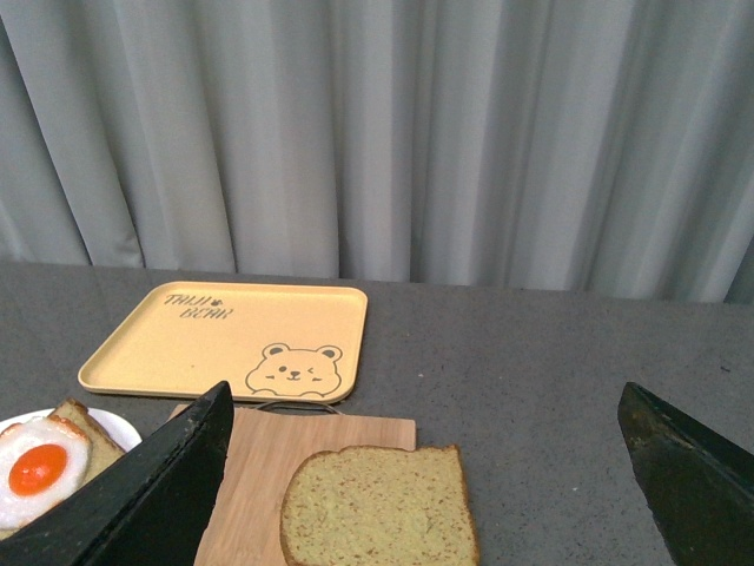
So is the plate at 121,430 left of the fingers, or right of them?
Left
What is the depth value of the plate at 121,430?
Roughly 420 mm
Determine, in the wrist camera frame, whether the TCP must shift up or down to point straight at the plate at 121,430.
Down
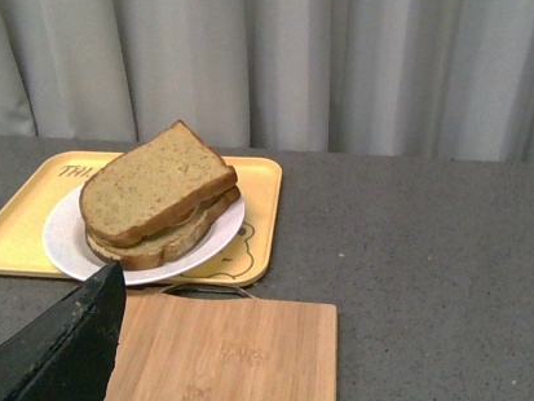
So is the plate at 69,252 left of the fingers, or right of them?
Left
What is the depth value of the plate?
Roughly 489 mm
